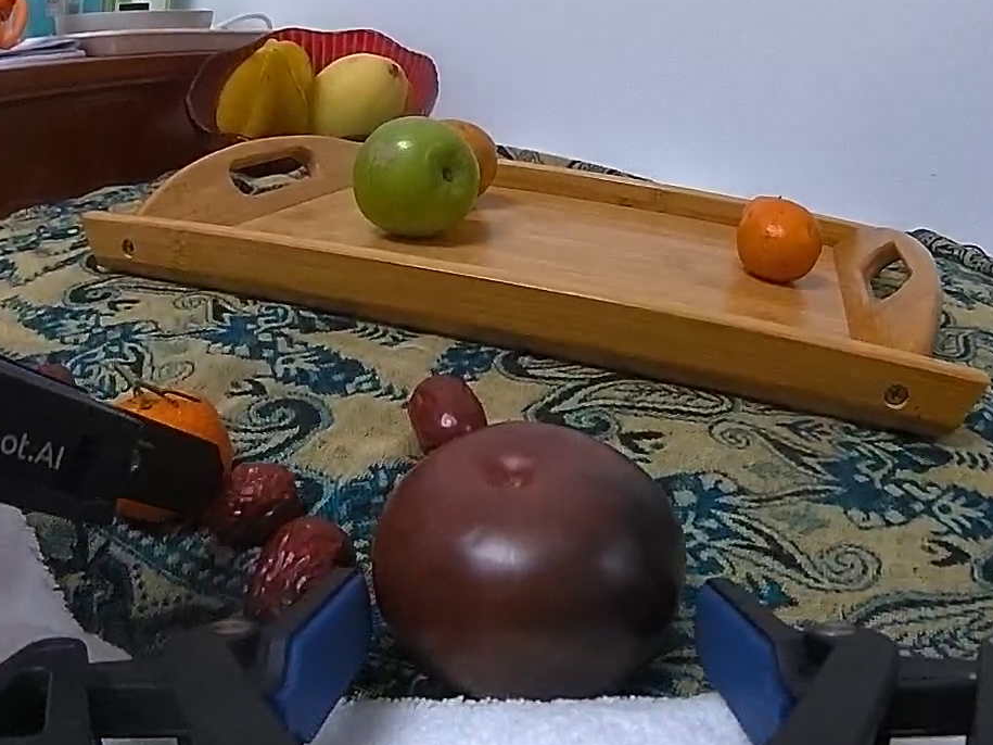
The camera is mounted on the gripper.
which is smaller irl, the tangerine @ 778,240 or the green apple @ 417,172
tangerine
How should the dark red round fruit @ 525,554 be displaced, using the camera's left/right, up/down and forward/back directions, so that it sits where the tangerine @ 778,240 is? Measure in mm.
right 115, up 100, forward 224
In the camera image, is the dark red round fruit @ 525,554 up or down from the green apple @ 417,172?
down
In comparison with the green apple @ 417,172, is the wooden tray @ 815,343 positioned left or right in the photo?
right
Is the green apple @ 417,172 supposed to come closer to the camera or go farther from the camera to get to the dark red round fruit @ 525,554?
closer
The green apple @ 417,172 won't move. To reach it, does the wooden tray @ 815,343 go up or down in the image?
up
